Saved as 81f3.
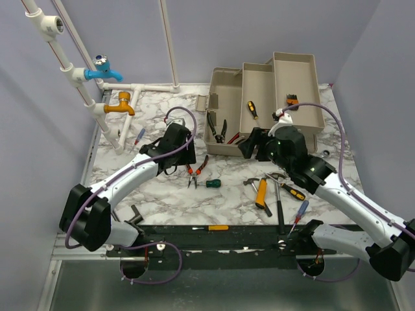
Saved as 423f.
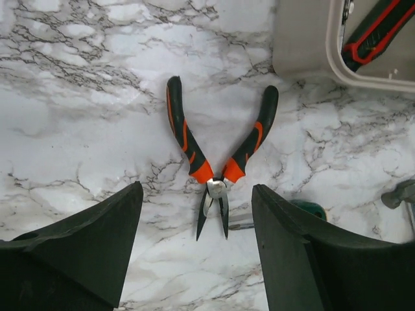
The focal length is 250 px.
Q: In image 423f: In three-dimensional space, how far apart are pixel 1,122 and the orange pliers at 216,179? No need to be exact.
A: The distance separating pixel 1,122 and the orange pliers at 216,179 is roughly 19 centimeters.
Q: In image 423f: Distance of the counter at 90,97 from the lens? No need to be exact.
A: The depth at the counter at 90,97 is 21 centimeters.
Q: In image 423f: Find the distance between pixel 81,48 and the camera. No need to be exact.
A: The distance between the camera and pixel 81,48 comes out to 20 centimeters.
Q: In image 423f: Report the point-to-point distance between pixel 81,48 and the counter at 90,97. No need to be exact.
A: The real-world distance between pixel 81,48 and the counter at 90,97 is approximately 4 centimeters.
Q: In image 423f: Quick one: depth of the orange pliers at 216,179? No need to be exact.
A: In camera coordinates, the orange pliers at 216,179 have a depth of 24 centimeters.
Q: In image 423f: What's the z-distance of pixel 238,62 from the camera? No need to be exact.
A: Pixel 238,62 sits 23 centimeters from the camera.
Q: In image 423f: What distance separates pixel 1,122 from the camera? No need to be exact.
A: The distance between the lens and pixel 1,122 is 20 centimeters.
